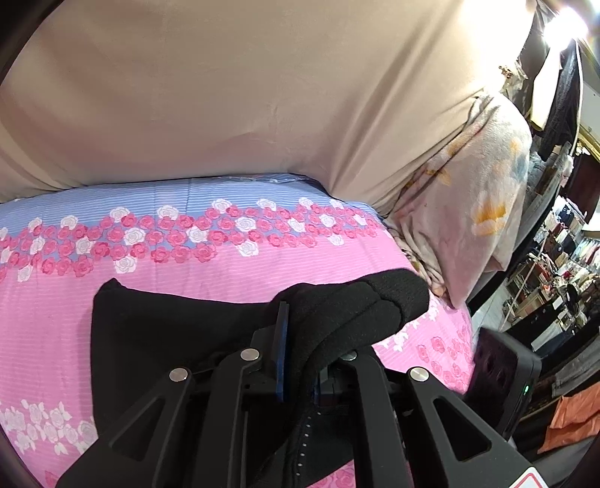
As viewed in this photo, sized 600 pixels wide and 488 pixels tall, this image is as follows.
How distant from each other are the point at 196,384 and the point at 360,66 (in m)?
0.461

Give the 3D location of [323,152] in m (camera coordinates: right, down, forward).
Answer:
(0.048, -0.216, 0.479)

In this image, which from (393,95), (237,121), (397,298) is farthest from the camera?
(393,95)

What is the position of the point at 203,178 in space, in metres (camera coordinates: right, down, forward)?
(-0.206, -0.151, 0.440)

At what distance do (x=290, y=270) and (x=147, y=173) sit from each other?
317mm

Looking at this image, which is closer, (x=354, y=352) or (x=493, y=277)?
(x=354, y=352)

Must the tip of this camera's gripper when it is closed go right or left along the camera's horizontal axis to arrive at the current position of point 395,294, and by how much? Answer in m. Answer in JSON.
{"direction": "right", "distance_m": 0.043}

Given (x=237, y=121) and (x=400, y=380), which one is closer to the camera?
(x=400, y=380)

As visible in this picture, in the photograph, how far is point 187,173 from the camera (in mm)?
390

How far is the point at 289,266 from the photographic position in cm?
37.8

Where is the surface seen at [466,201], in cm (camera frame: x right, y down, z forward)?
(42.2, -12.5, 47.6)

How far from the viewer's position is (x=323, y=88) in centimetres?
32.6

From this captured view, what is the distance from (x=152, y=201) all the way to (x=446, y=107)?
2.322 feet

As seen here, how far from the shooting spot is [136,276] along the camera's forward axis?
25.6 cm

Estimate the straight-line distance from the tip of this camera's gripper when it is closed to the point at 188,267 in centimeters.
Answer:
23.8

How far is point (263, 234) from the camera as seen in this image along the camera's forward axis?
410mm

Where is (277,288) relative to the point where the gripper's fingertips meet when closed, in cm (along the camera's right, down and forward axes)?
(-3.5, 2.1, 20.6)

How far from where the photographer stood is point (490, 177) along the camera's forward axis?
41.2cm

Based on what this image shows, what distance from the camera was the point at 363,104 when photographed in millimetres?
386

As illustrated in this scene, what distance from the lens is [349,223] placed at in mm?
545

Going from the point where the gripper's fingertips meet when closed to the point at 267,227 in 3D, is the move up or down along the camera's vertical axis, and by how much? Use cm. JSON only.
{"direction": "up", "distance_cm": 7.7}

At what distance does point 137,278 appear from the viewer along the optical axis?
0.254 m

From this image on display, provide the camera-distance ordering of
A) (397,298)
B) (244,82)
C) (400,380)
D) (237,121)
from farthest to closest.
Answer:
1. (237,121)
2. (244,82)
3. (397,298)
4. (400,380)

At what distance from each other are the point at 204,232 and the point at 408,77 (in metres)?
0.502

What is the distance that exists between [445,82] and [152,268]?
69.6 centimetres

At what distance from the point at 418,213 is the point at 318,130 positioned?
0.372 meters
